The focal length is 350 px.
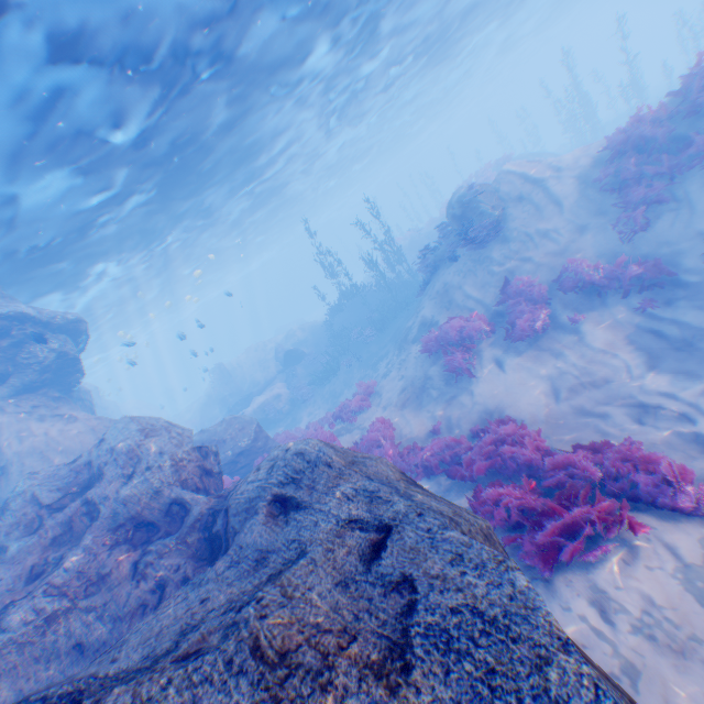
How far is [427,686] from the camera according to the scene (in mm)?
2383

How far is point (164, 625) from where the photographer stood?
4.12 metres

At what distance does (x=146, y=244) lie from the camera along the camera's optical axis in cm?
2186

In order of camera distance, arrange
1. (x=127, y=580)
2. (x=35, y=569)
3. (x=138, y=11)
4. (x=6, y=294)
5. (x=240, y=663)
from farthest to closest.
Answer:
1. (x=6, y=294)
2. (x=138, y=11)
3. (x=35, y=569)
4. (x=127, y=580)
5. (x=240, y=663)

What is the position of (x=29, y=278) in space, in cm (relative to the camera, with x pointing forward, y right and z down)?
(1622, -1488, -337)

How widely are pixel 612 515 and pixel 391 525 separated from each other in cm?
353

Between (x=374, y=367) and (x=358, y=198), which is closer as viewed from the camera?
(x=374, y=367)

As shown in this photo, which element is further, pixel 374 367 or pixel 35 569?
pixel 374 367

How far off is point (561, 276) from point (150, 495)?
512 inches

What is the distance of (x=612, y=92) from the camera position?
66875 millimetres

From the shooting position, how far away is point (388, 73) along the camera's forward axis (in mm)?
22266

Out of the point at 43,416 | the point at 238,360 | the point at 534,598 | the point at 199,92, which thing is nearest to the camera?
the point at 534,598

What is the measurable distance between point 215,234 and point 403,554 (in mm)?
31468

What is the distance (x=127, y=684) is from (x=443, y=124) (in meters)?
74.4

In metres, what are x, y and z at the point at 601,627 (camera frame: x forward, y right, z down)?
(4.01, 2.84, 3.14)

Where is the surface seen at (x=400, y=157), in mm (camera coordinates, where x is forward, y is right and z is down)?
(64000, 8900, -35300)

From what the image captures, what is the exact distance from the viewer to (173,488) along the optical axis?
7.72 meters

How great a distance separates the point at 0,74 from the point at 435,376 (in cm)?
1350

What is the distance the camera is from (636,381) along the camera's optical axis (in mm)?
8555

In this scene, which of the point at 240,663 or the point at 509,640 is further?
the point at 240,663

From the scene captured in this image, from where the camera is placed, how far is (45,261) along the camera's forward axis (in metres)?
15.8

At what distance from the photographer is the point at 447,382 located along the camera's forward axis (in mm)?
12023

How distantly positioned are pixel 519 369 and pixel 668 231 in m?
5.74
